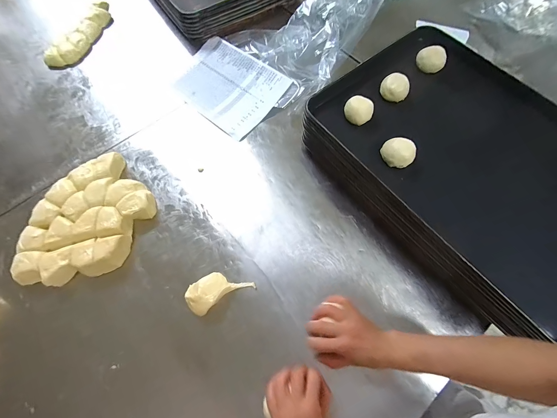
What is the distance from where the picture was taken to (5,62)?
0.70 metres

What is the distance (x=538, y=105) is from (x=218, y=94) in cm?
67.7

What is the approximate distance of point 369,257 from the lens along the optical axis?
517 mm

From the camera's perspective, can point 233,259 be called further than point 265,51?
No

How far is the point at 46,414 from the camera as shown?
1.386ft

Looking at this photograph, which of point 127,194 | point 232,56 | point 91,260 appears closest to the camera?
point 91,260

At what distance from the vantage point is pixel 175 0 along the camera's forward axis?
76.2 cm

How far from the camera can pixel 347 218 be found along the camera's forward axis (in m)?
0.55

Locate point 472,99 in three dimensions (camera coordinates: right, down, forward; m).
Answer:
(0.437, -0.247, 0.587)

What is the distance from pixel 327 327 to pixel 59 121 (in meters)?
0.76

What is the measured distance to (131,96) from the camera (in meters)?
0.67

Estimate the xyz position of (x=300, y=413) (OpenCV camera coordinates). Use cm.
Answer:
(3.1, 29.5, 37.6)

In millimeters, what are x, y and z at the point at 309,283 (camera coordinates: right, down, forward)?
(59, 142, 499)

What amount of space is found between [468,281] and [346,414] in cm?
29.6

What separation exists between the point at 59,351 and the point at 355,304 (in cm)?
53.1

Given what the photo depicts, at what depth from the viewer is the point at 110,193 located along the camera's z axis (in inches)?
20.80

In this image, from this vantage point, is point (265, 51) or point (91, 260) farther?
point (265, 51)

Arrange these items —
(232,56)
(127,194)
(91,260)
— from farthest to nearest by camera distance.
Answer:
(232,56)
(127,194)
(91,260)

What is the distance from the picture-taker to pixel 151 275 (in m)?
0.51

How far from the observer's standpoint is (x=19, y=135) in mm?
619

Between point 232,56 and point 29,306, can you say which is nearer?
point 29,306

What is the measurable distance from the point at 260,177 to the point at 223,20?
0.47m

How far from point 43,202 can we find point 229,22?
0.65 m
